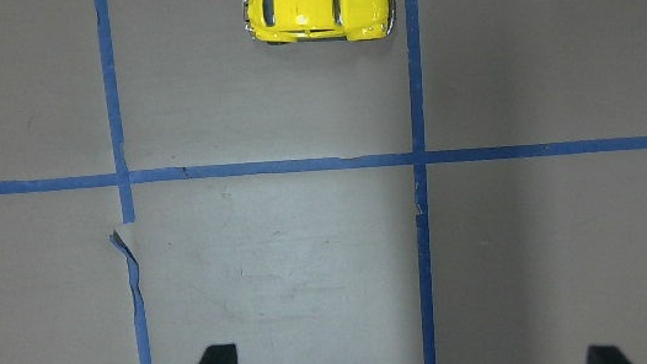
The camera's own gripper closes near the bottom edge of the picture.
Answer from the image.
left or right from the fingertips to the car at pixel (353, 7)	Left
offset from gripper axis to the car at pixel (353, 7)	0.9 in left, 5.3 in up
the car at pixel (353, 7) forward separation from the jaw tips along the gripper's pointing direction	10.6 in
